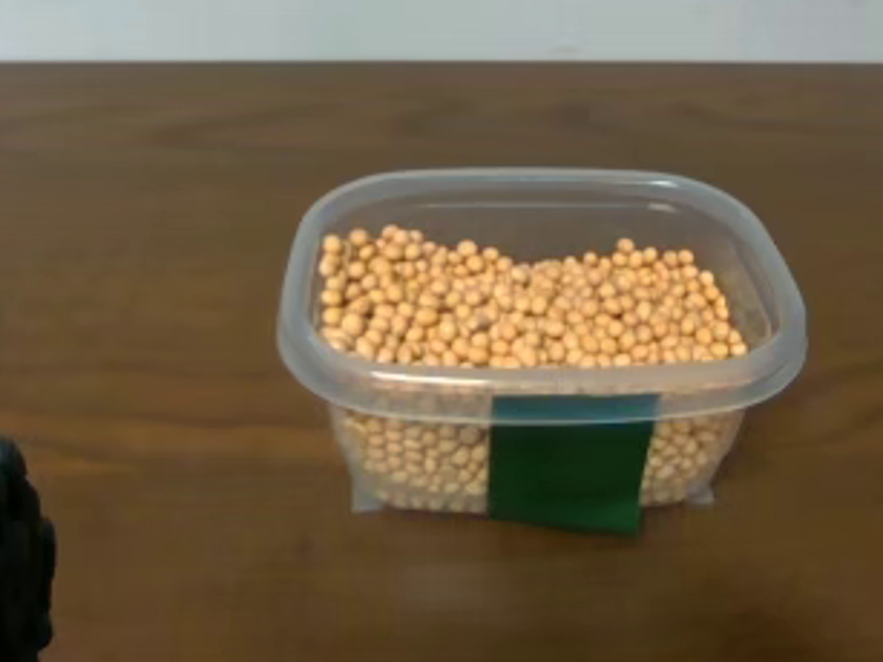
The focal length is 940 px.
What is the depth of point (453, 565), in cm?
28.6
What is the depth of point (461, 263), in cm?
33.7
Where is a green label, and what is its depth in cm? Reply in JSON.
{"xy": [565, 467], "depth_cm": 27.1}
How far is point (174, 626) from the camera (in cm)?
26.5
